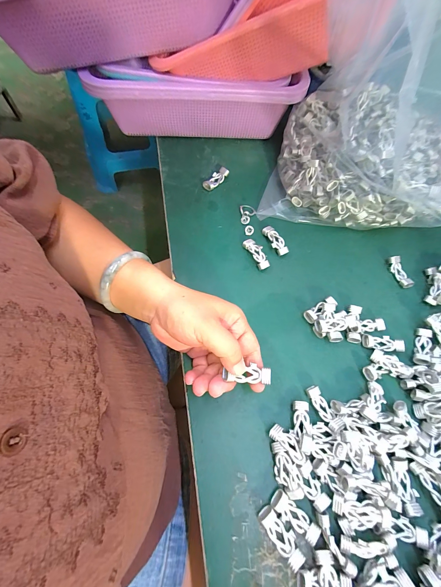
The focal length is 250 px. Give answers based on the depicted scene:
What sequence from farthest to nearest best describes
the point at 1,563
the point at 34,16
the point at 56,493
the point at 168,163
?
the point at 168,163, the point at 34,16, the point at 56,493, the point at 1,563

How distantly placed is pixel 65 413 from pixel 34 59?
0.381 m

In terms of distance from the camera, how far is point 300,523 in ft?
0.714

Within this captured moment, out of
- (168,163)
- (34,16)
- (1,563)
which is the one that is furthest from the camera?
(168,163)

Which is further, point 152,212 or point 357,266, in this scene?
point 152,212

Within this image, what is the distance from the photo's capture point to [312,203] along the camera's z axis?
0.349 meters

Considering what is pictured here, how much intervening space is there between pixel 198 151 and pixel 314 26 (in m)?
0.199

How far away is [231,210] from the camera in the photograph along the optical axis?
0.356 m

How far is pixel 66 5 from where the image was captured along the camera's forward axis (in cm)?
24.6

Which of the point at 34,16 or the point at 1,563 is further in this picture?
the point at 34,16

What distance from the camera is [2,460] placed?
12.4 cm

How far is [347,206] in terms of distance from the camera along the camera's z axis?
332mm

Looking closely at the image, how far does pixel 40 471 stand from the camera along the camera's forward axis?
0.133 metres

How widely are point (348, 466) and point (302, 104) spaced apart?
43.9 centimetres

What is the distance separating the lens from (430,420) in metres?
0.253

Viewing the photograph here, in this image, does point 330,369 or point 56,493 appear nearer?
point 56,493

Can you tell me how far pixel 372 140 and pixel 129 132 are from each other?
1.107ft

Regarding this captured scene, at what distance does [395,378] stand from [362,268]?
0.143 m

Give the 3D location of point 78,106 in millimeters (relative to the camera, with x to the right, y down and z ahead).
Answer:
(-534, -705, 941)

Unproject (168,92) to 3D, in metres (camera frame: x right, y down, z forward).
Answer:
(-0.066, -0.254, 0.315)

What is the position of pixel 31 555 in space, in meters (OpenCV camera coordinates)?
(-0.089, 0.124, 0.118)

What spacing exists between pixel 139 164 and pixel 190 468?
3.809ft

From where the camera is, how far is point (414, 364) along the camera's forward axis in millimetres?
281
